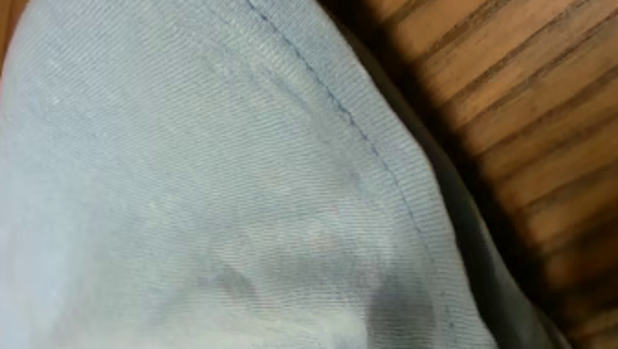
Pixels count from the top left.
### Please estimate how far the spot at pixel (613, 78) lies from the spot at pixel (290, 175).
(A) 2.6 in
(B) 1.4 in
A

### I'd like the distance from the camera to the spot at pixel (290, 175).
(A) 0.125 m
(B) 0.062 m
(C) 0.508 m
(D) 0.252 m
A

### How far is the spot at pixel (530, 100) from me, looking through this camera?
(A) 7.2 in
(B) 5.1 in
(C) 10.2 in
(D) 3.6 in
D

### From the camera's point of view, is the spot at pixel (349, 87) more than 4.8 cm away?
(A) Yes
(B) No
A

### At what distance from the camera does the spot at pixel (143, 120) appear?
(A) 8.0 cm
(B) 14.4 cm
B

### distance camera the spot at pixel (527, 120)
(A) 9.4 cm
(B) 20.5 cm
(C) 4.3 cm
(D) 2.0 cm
A

